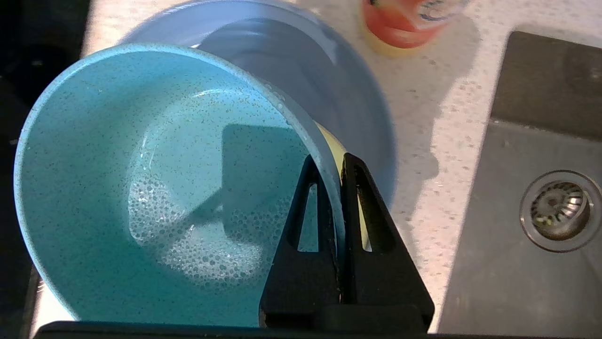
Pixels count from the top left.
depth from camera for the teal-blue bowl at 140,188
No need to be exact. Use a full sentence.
The distance from the camera to the teal-blue bowl at 140,188 is 17 cm.
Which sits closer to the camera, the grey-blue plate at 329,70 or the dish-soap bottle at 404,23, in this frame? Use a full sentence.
For the grey-blue plate at 329,70 versus the dish-soap bottle at 404,23, closer to the camera is the dish-soap bottle.
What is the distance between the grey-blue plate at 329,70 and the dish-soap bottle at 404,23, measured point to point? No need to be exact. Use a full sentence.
The grey-blue plate at 329,70 and the dish-soap bottle at 404,23 sit about 5 cm from each other.
